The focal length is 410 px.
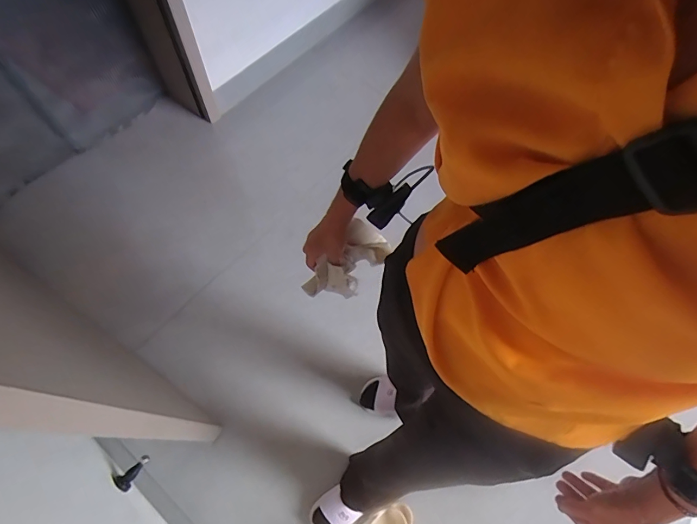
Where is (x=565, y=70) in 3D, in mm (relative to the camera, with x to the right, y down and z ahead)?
(93, -82, 176)

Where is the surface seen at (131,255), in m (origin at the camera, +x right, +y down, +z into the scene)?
(-0.800, -0.025, 1.515)

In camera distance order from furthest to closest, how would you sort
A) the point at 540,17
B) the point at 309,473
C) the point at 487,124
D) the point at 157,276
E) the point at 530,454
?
1. the point at 157,276
2. the point at 309,473
3. the point at 530,454
4. the point at 487,124
5. the point at 540,17

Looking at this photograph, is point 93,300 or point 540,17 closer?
point 540,17

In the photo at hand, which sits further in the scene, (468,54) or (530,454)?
(530,454)

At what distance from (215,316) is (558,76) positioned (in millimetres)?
1212

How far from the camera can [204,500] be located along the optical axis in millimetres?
1011

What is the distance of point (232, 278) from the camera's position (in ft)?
4.37

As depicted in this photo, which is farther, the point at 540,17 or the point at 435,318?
the point at 435,318

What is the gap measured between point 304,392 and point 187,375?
0.33m

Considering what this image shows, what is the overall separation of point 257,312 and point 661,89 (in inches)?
48.24

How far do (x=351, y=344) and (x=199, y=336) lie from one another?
0.46m

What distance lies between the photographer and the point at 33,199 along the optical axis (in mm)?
1436

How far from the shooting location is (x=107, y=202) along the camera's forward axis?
4.959ft

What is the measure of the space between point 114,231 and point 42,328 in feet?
1.37

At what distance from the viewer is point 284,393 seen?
46.90 inches

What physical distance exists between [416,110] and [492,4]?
0.22 m

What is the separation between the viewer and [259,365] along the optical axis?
1216 millimetres

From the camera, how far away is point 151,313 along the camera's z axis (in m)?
1.41

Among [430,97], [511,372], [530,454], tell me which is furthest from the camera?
[530,454]

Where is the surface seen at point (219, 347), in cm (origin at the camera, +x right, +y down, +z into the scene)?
(-38.1, 25.1, 121.5)

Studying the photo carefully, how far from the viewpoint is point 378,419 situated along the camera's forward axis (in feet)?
3.90

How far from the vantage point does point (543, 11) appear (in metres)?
0.18
